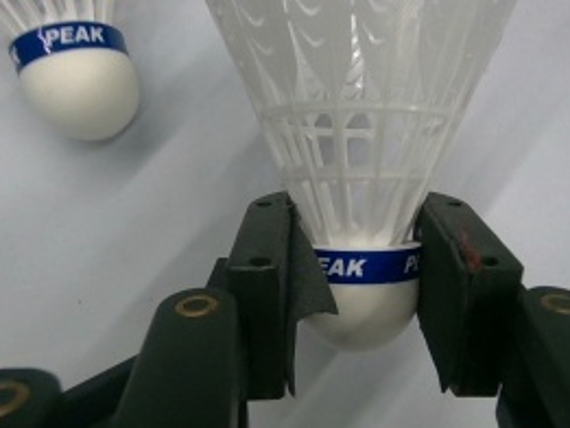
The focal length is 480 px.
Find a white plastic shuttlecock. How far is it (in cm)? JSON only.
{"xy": [77, 73], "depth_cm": 10.4}
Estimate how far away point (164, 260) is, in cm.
12.3
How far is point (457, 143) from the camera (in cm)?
13.9
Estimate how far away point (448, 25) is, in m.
0.067
